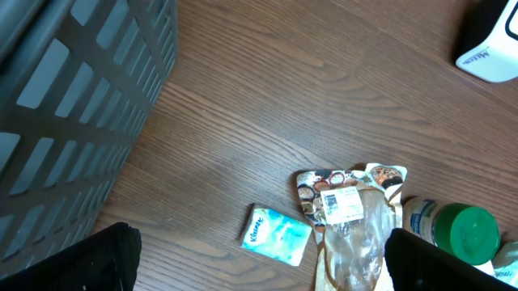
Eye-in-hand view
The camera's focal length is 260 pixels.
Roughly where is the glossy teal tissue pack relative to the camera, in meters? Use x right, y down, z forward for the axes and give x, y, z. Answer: (0.019, 0.104, 0.310)
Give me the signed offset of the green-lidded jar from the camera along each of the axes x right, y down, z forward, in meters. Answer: (0.218, 0.089, 0.289)
